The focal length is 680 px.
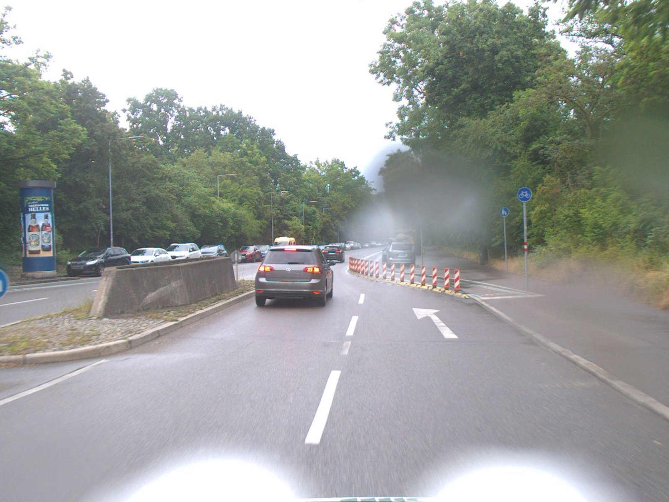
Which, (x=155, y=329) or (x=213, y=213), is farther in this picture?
(x=213, y=213)

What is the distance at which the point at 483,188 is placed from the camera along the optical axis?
35.1 m

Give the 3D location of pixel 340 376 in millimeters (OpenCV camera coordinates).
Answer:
(69, 1432, 8078)

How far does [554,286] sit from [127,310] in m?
13.6

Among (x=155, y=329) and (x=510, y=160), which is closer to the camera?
(x=155, y=329)

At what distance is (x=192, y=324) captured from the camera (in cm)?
1321

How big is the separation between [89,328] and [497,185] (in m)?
25.8

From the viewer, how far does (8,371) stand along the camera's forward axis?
8833 millimetres

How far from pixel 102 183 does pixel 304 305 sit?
3326 centimetres

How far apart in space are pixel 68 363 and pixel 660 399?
722 cm

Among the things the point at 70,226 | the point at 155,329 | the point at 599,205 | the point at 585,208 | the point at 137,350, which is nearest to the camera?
the point at 137,350

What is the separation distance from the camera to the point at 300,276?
15.4 metres

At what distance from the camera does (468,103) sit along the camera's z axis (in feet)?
130

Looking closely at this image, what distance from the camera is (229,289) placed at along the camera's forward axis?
18613 millimetres

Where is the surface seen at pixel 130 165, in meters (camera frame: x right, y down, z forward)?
(-13.99, -5.61, 46.82)

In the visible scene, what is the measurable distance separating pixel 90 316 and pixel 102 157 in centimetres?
3215

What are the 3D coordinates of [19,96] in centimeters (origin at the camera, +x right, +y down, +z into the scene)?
(-1401, -658, 3053)

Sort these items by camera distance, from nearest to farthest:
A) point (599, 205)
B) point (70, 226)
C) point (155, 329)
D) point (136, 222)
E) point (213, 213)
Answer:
point (155, 329)
point (599, 205)
point (70, 226)
point (136, 222)
point (213, 213)

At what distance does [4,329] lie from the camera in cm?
1178

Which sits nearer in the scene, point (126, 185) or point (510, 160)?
point (510, 160)

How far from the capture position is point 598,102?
28.2 metres

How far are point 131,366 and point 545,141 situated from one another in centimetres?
2850

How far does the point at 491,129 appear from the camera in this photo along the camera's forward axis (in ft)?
118
